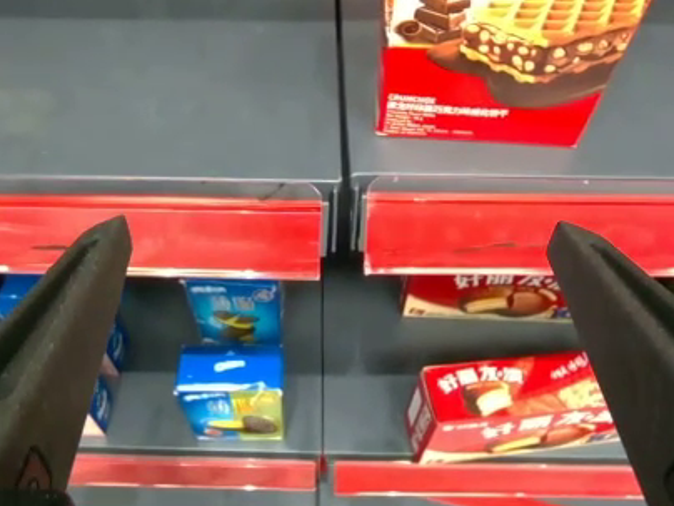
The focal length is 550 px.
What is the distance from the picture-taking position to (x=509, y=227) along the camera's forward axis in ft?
0.836

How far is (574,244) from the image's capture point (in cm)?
11.9

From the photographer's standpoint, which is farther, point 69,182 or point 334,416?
point 334,416

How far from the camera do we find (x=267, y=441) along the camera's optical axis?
1.904 ft

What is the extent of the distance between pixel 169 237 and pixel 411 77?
13.2 centimetres

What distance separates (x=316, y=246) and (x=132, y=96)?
130mm

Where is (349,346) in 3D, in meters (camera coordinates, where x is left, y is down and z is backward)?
(-0.013, 0.112, -0.653)

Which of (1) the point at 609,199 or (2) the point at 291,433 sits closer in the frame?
(1) the point at 609,199

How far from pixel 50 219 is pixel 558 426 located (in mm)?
490

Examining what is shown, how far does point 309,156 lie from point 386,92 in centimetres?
4.6

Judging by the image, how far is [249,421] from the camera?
1.777ft

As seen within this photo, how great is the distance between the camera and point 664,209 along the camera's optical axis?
0.834ft

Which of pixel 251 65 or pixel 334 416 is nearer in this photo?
pixel 251 65

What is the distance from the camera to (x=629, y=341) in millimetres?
99

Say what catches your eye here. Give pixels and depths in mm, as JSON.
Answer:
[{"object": "wafer box", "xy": [506, 54], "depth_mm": 229}]

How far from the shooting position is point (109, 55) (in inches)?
11.93

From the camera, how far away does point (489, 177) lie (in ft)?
0.827

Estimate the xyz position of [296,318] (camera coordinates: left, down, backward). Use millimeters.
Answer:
(52, 81, -672)
